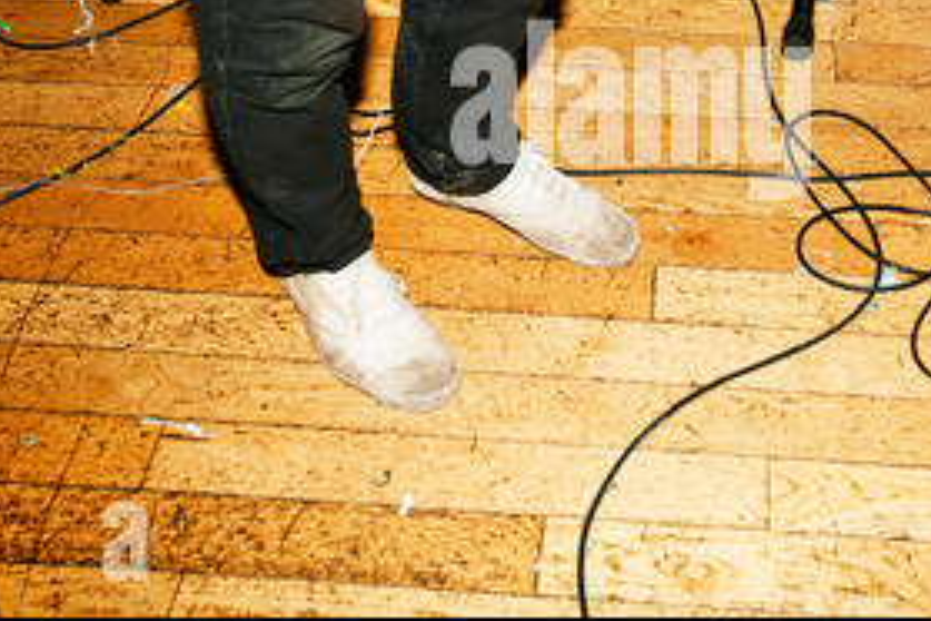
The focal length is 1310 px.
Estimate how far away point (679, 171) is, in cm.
158.3
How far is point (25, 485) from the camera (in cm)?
129.5
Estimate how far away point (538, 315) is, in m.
1.434
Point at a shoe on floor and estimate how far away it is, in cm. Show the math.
Pixel: (552, 212)
Endpoints: (412, 178), (639, 242)
Apparent span = √((639 − 412)² + (242 − 178)²) = 236 px
Actual span ≈ 25.9 cm
Depth = focal length × actual span ÷ apparent span = 1310 × 25.9 ÷ 236 = 143.8 cm
